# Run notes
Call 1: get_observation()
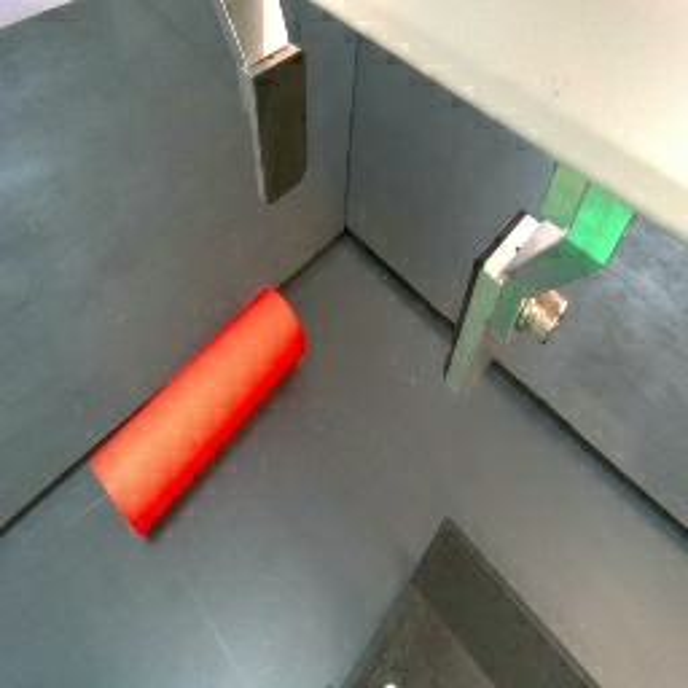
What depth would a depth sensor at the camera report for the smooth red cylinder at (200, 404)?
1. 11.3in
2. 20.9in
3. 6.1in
1. 11.3in

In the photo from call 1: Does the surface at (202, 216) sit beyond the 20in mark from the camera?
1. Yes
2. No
2. No

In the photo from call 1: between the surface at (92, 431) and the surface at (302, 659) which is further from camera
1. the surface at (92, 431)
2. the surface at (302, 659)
1. the surface at (92, 431)

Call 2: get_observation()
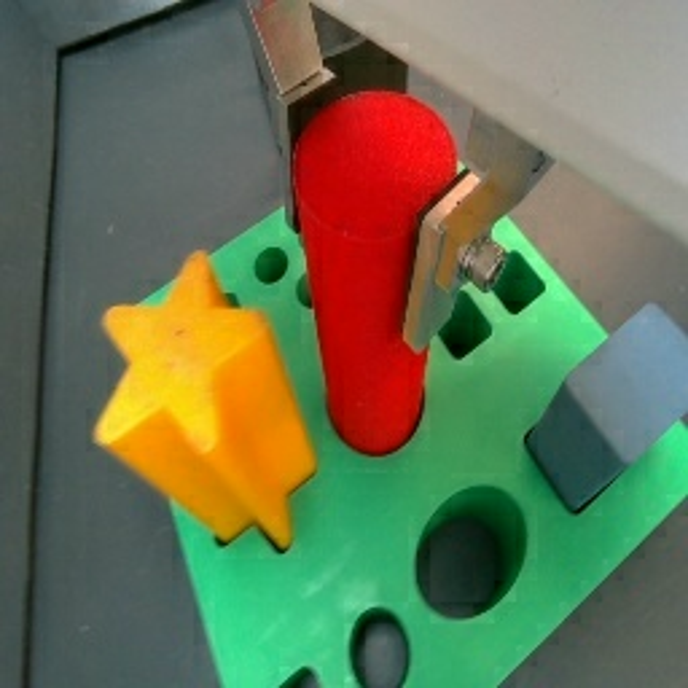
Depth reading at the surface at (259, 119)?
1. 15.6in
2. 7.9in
1. 15.6in

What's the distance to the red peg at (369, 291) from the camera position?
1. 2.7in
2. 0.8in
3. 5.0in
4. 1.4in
3. 5.0in

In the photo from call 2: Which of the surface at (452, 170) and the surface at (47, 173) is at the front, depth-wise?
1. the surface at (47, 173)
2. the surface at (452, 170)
2. the surface at (452, 170)

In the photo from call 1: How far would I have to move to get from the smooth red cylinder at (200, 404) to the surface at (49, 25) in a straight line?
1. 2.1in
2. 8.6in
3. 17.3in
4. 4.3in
2. 8.6in

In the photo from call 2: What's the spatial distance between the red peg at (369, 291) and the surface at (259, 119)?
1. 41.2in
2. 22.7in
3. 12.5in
3. 12.5in

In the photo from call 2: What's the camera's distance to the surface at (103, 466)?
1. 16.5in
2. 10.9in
2. 10.9in

